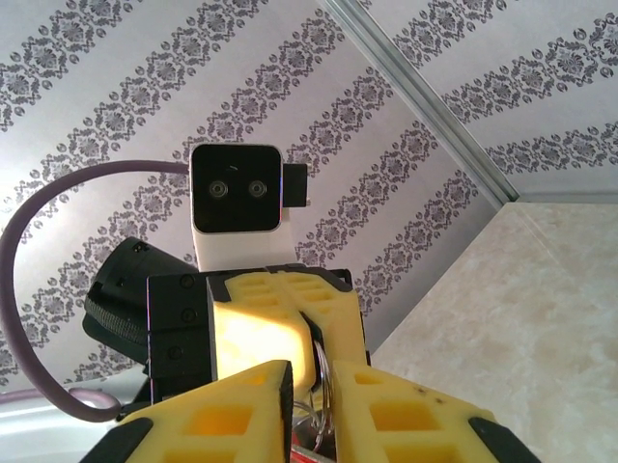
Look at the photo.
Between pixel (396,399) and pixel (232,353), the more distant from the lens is pixel (232,353).
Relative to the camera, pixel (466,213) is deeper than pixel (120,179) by 14 centimetres.
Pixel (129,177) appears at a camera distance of 64 centimetres.
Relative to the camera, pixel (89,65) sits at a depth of 61 centimetres.
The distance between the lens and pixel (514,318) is 51 centimetres.
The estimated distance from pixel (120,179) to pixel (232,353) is 61 centimetres.
